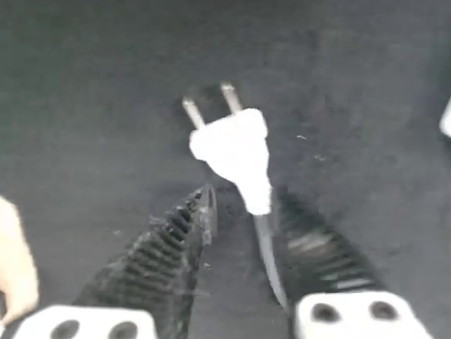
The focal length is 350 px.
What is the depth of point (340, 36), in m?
0.12
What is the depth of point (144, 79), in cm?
11.5
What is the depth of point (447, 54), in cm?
12.1
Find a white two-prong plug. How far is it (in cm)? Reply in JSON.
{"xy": [231, 145], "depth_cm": 12.5}
